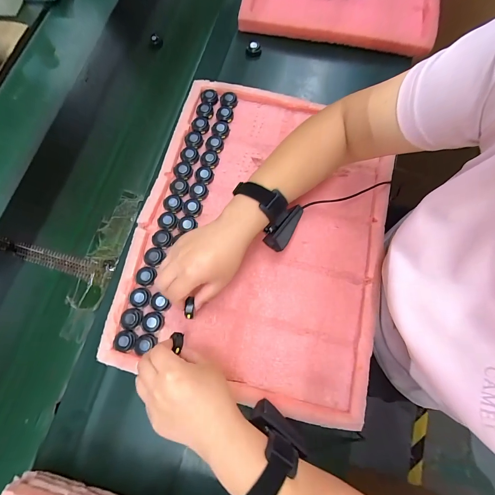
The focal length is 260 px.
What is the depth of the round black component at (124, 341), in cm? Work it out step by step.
Opposite edges: (113, 341), (135, 341)
True span: about 3.1 cm
Span in the image = 135 - 113 = 22 px
Distance from the camera = focal length * true span / span in the image = 260 * 3.1 / 22 = 36.6 cm
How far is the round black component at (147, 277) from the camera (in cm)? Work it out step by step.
Opposite edges: (135, 275), (156, 275)
True span: about 3.0 cm
Span in the image = 156 - 135 = 21 px
Distance from the camera = focal length * true span / span in the image = 260 * 3.0 / 21 = 37.1 cm
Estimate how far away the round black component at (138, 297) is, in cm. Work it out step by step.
Opposite edges: (129, 297), (150, 297)
True span: about 3.1 cm
Span in the image = 150 - 129 = 21 px
Distance from the camera = focal length * true span / span in the image = 260 * 3.1 / 21 = 38.4 cm
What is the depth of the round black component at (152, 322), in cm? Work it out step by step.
Opposite edges: (141, 322), (163, 322)
True span: about 3.2 cm
Span in the image = 163 - 141 = 22 px
Distance from the camera = focal length * true span / span in the image = 260 * 3.2 / 22 = 37.8 cm
